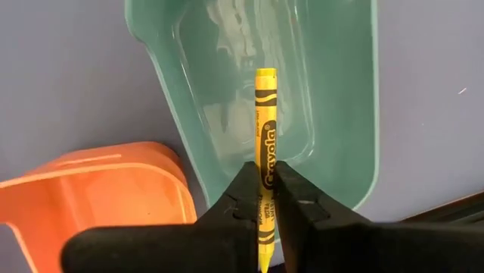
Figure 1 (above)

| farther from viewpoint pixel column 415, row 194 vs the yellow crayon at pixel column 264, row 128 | pixel column 415, row 194 |
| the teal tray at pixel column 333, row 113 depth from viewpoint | 6.3in |
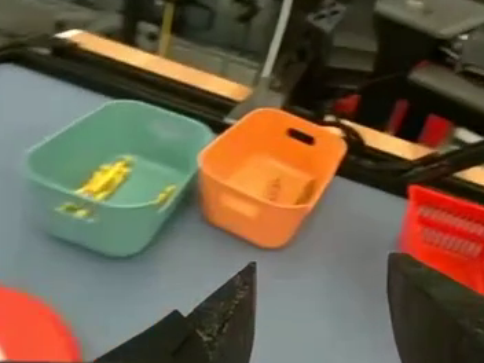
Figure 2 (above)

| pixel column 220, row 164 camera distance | 16.8in |
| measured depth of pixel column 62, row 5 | 123.2in |
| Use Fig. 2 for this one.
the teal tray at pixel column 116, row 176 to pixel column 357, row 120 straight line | 23.5in |
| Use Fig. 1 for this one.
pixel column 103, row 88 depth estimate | 6.0in |
